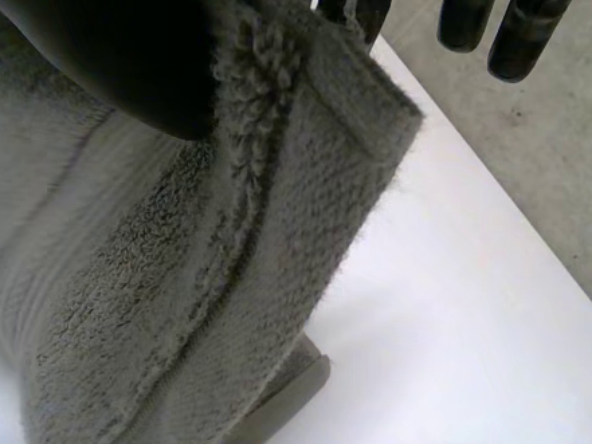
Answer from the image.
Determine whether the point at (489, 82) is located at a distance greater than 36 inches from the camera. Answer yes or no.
no
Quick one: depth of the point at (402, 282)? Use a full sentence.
Along the camera's viewing axis, the point at (402, 282) is 18.6 inches out.
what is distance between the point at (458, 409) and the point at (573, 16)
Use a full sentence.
The distance separating the point at (458, 409) and the point at (573, 16) is roughly 18.8 inches.
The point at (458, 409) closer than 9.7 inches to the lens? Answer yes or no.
no
